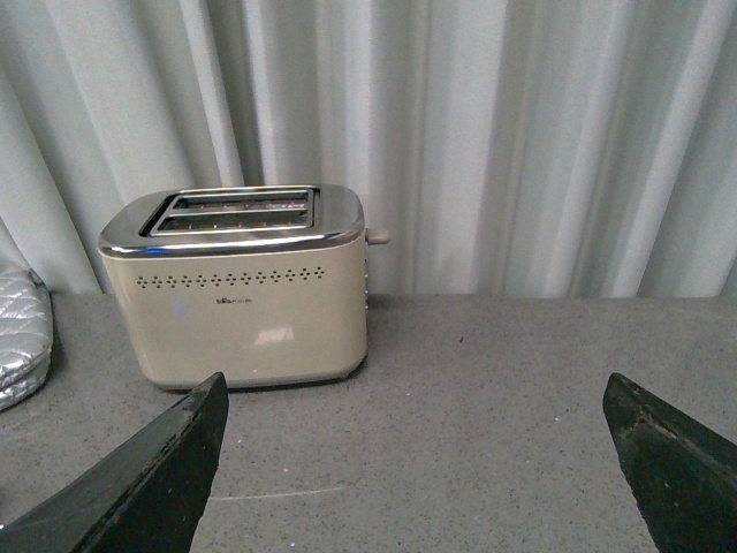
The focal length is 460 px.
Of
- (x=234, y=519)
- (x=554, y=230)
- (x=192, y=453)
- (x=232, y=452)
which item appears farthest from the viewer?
(x=554, y=230)

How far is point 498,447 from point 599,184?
37.6 cm

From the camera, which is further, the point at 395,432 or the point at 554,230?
the point at 554,230

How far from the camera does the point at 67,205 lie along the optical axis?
64.4cm

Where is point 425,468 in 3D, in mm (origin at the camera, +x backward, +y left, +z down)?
(-413, -51, 168)

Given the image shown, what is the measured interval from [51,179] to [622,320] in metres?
0.793

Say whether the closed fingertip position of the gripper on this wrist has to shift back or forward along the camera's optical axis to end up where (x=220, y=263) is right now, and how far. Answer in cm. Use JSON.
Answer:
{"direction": "forward", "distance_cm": 31.0}

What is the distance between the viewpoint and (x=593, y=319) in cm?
61.2

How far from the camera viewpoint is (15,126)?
566 millimetres

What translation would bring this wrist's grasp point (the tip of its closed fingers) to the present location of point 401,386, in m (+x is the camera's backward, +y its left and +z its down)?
(-0.404, -0.027, 0.092)

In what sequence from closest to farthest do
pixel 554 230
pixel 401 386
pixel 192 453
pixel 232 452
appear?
pixel 192 453
pixel 232 452
pixel 401 386
pixel 554 230

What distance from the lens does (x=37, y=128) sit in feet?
1.944

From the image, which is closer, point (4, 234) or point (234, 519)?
point (234, 519)

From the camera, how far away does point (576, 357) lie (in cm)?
54.2

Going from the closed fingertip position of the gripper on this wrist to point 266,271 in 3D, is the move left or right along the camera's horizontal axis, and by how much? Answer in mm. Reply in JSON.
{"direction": "left", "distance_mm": 101}

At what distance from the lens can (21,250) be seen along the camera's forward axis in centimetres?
63.9

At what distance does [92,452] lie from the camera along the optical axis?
434mm

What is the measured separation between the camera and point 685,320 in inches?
23.86

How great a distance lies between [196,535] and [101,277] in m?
0.486

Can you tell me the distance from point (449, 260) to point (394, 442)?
307 millimetres

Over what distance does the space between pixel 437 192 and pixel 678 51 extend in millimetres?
315

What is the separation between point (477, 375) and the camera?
51.9cm

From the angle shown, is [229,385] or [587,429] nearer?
[587,429]

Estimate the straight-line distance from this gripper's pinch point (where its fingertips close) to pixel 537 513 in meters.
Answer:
0.346

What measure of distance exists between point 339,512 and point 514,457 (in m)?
0.166

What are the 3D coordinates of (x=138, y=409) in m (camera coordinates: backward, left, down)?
(-0.481, 0.243, 0.135)

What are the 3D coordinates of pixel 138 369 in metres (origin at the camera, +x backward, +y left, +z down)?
(-0.534, 0.270, 0.102)
